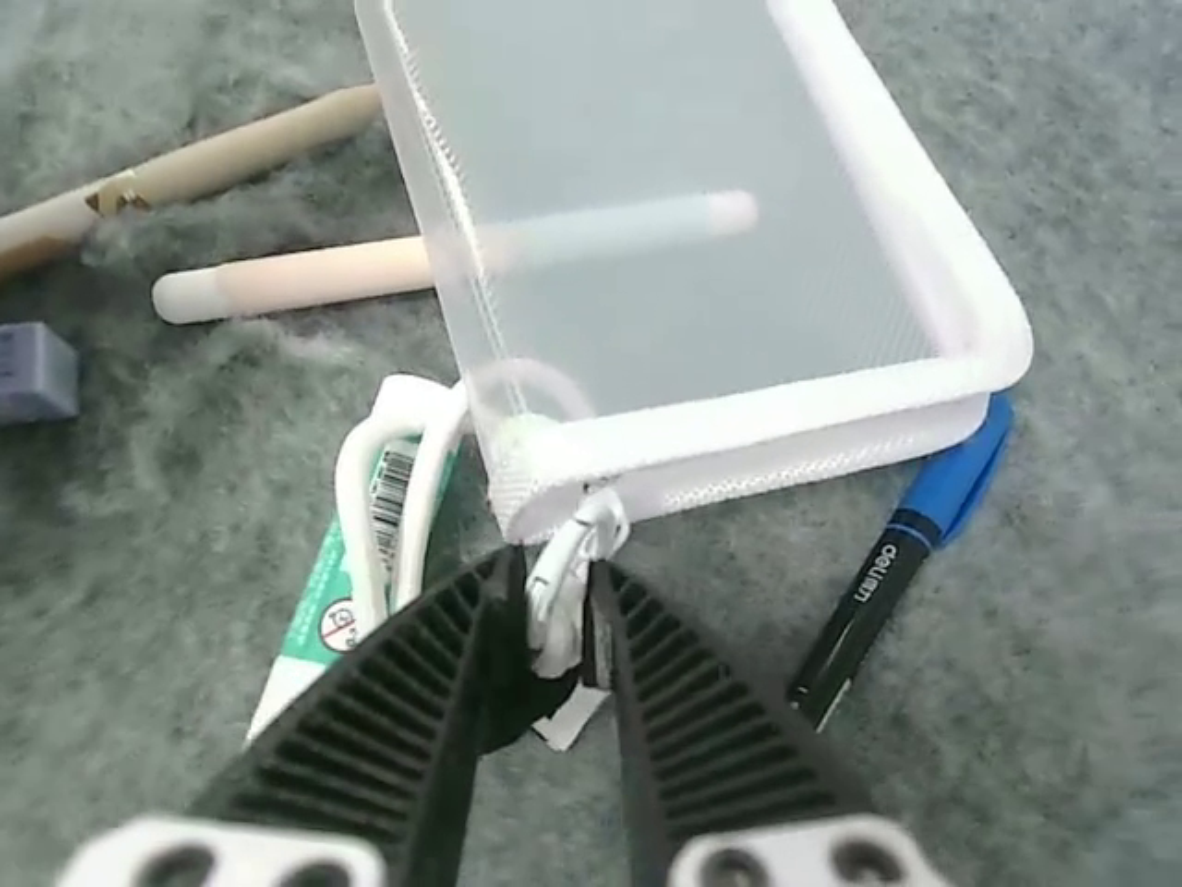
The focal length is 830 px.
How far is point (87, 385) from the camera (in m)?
0.185
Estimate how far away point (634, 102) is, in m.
0.224
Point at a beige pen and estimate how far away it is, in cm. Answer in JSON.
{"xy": [47, 230], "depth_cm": 19.3}
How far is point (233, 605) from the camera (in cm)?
17.2
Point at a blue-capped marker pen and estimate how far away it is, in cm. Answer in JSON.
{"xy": [937, 507], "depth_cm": 18.8}
